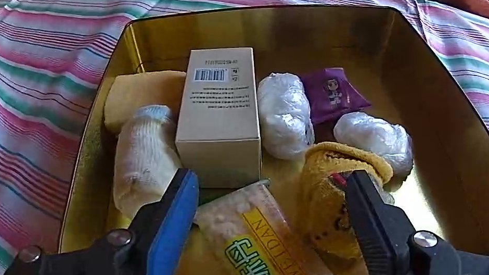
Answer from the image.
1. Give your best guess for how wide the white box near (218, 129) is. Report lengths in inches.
1.9 in
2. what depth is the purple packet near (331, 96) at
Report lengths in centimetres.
24.8 cm
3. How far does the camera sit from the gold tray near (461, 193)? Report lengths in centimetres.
21.4 cm
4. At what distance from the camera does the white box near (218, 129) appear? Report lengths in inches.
7.3 in
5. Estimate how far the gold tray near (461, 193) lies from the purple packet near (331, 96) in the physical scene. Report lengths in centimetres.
13.5 cm
